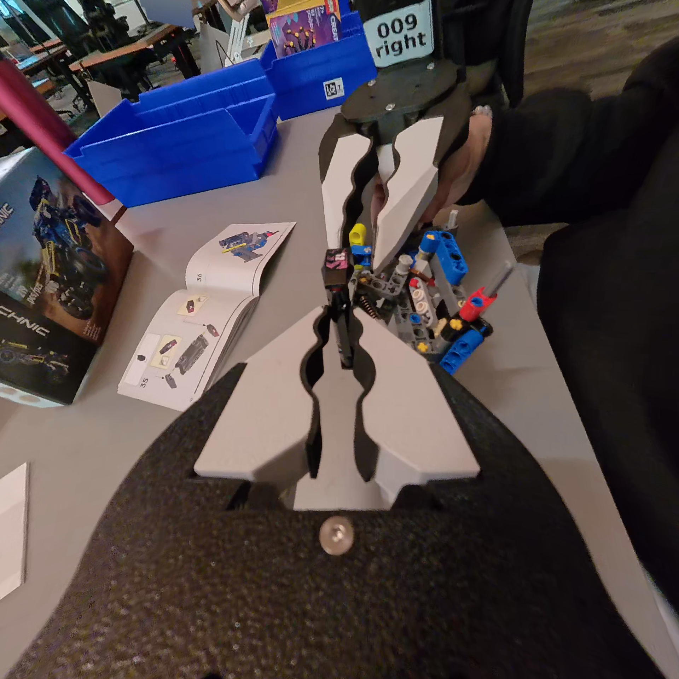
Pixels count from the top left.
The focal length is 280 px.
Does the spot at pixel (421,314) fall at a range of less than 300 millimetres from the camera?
yes

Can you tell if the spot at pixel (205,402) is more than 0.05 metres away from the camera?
yes

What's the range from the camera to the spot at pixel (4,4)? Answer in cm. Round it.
360 centimetres

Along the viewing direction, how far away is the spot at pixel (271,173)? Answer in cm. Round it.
47 centimetres

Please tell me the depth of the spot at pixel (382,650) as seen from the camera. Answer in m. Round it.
0.04 metres

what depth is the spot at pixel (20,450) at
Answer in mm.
273 millimetres

